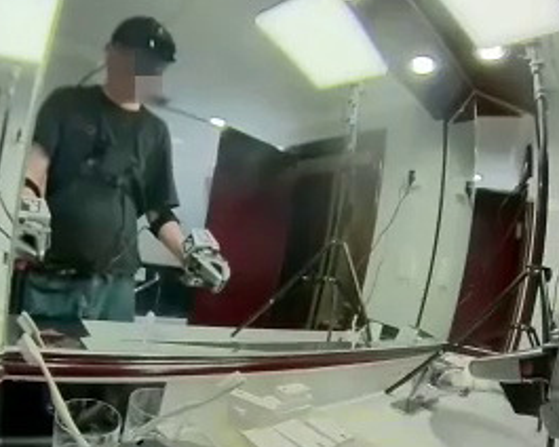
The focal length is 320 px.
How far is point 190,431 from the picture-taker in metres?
0.43

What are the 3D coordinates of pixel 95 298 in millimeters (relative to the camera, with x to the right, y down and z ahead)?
(-574, 235, 879)

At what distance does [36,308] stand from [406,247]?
175.6 centimetres

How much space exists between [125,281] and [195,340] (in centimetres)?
31.2

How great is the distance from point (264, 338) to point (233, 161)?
1.22 m

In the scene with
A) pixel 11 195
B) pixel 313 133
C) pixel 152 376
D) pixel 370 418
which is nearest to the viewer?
pixel 11 195

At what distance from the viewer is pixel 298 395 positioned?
543 mm

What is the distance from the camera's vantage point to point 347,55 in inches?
44.83

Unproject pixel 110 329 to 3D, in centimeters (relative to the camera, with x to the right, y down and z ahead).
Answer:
(-50.0, 32.6, 83.9)

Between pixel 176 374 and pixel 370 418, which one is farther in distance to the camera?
pixel 370 418

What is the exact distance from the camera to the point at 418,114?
191.5 cm

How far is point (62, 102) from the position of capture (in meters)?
0.82

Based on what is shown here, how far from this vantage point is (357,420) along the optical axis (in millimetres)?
671

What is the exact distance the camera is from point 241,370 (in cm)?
50.3

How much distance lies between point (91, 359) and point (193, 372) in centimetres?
16.1

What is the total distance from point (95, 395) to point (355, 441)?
0.42m

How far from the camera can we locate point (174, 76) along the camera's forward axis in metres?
1.94

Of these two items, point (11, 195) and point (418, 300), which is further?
point (418, 300)

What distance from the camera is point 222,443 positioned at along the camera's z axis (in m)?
0.41

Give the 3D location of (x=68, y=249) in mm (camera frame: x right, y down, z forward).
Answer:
(-619, 63, 806)

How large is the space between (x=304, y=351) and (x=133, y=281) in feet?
2.09

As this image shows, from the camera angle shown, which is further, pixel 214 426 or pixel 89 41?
pixel 89 41

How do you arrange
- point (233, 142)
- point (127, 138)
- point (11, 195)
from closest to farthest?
1. point (11, 195)
2. point (127, 138)
3. point (233, 142)
